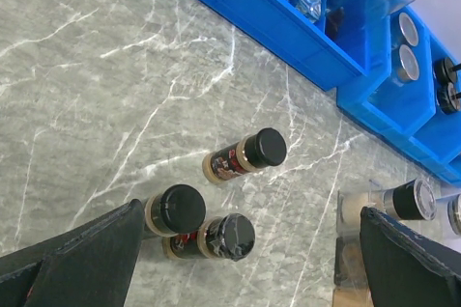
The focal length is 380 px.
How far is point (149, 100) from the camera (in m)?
0.426
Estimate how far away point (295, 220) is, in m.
0.540
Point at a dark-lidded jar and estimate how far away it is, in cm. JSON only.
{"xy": [259, 151], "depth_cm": 38.3}
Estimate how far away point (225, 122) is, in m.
0.494
